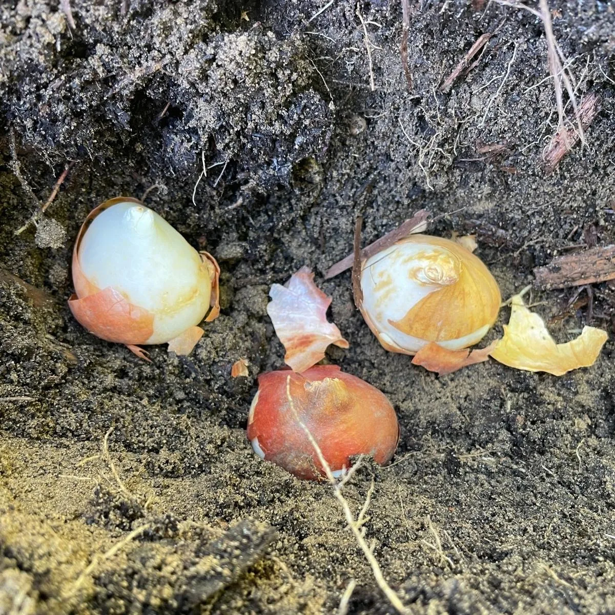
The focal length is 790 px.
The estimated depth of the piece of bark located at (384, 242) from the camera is 24.7 cm.
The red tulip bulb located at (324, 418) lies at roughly 21.6 cm from the camera.
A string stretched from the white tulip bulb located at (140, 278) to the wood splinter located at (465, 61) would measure 10.9 cm.
